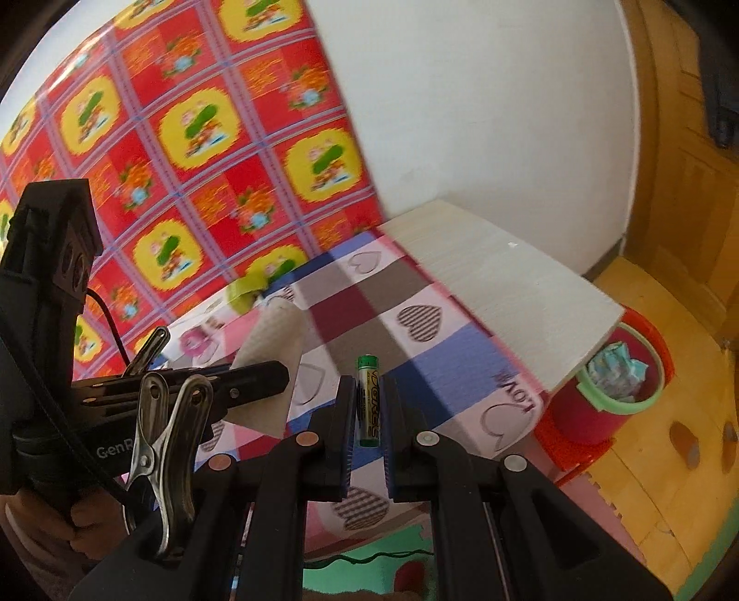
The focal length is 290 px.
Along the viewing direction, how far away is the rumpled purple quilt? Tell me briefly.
There isn't a rumpled purple quilt in this view.

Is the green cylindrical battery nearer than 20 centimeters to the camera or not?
yep

